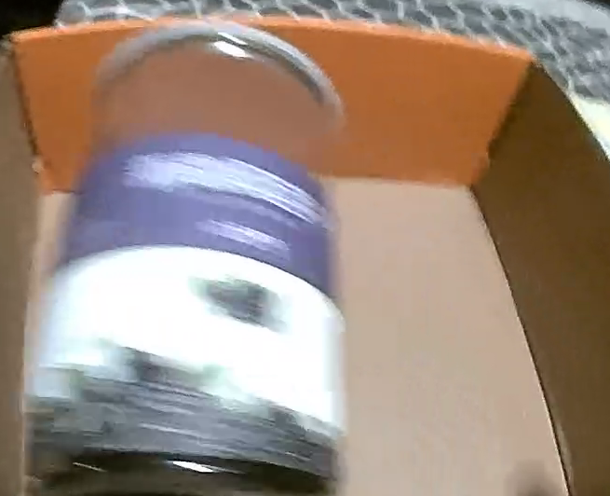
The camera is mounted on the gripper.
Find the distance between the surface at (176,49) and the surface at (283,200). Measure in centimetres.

Roughly 8.1 centimetres.

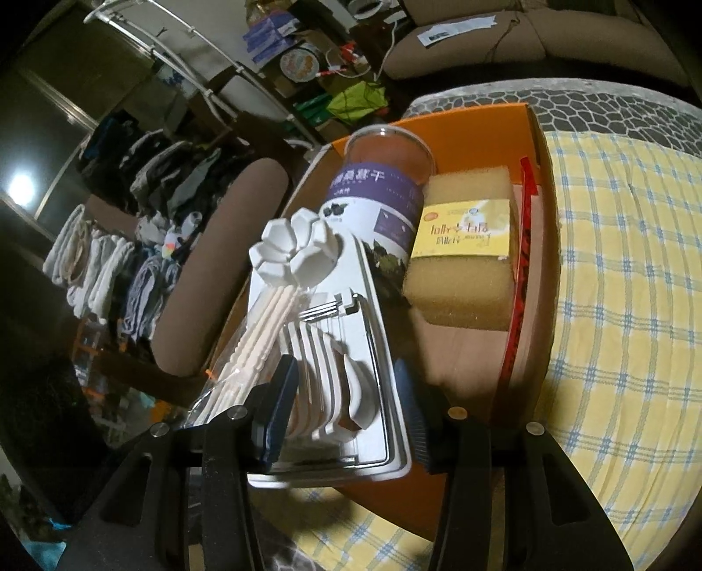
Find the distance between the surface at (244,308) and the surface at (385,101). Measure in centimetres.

Roughly 117.8 centimetres.

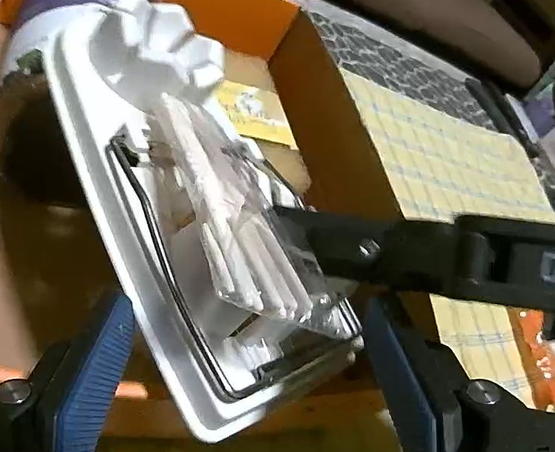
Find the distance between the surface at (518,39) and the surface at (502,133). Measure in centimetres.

Roughly 109.3 centimetres.

